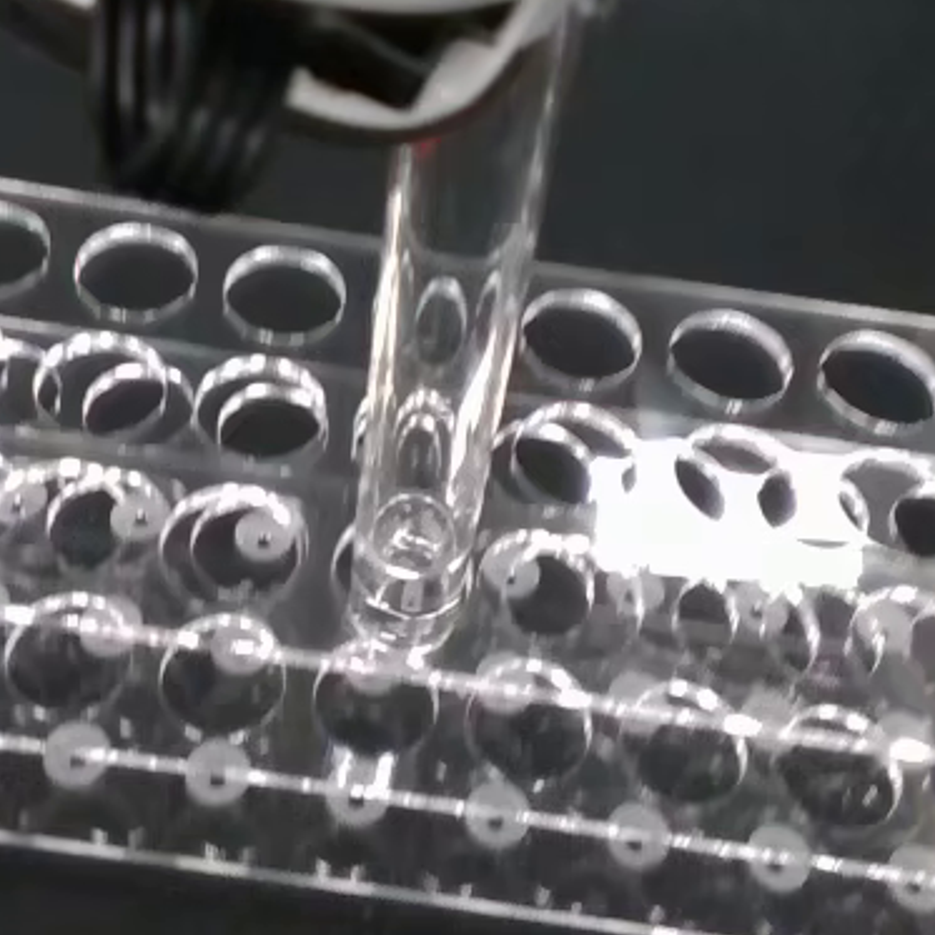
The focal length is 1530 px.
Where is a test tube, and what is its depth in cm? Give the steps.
Pixel: (464, 186)
Edges: (375, 312), (515, 341)
Span in the image = √((515 - 375)² + (341 - 312)²) = 143 px
Real span ≈ 1.8 cm
Depth = focal length × real span / span in the image = 1530 × 1.8 / 143 = 19.3 cm
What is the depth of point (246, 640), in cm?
22.5
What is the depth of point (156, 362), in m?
0.26
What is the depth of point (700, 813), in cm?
24.0
